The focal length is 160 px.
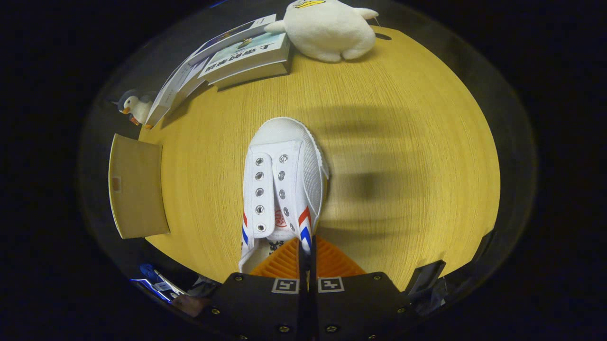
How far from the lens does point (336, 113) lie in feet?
0.652

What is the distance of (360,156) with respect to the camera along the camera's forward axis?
0.627 feet

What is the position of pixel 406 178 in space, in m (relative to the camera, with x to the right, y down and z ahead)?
(0.130, 0.004, 0.178)

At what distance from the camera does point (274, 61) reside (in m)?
0.181

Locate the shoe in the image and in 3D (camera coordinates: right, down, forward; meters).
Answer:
(282, 180), at (-0.023, 0.004, 0.138)

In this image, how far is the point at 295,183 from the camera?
133mm

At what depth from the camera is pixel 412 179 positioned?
176 mm

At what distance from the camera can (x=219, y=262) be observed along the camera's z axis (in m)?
0.233

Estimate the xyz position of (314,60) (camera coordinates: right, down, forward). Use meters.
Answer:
(0.012, -0.244, 0.209)

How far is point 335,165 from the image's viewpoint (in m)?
0.197

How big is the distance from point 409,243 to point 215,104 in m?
0.446

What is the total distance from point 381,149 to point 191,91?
0.427m

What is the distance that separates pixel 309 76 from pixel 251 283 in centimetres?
30.0

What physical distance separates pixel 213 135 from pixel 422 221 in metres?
0.383

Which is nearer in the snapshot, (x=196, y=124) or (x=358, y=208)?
(x=358, y=208)

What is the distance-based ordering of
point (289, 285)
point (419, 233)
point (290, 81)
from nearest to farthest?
point (289, 285)
point (419, 233)
point (290, 81)

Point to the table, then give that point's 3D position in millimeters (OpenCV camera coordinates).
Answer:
(403, 118), at (137, -95, 180)

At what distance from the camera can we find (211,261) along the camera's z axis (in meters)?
0.238

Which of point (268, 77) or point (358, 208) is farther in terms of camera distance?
point (268, 77)
